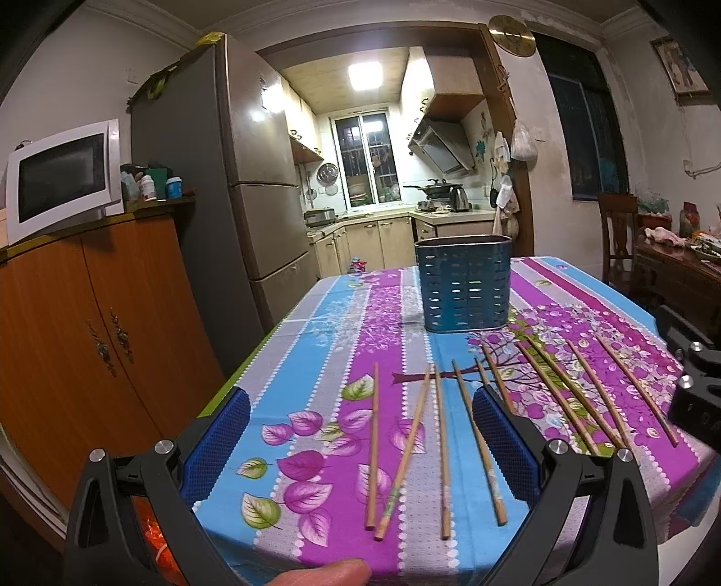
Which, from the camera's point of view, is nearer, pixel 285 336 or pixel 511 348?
pixel 511 348

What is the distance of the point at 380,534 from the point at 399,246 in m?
3.19

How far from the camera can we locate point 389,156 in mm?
3341

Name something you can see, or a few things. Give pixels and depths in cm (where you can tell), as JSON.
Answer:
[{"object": "flowered tablecloth", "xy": [316, 343], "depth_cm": 47.7}, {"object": "blue perforated utensil holder", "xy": [464, 284], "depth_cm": 39.7}, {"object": "wooden cabinet", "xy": [90, 343]}, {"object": "fridge", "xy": [225, 180], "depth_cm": 81.5}, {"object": "microwave", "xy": [63, 176]}]

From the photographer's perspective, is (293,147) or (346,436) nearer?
(346,436)

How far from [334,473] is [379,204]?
3665mm

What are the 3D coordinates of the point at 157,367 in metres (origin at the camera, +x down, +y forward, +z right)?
(0.185, 0.669, -0.617)

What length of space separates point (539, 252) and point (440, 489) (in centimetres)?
169.2

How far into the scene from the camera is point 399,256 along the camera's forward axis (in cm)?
323.7

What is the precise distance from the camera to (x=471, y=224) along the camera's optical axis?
1.68 metres

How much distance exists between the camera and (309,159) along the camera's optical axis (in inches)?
119.67

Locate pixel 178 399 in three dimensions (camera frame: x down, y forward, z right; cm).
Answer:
(30.3, 73.6, -59.5)

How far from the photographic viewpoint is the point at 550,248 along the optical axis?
1.41 meters

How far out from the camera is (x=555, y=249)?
1412mm

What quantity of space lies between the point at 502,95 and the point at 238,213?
63.44 inches

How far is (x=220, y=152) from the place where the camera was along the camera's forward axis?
77.7cm

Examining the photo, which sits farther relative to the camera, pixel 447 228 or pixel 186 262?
pixel 447 228

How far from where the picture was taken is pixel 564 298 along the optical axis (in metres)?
0.46
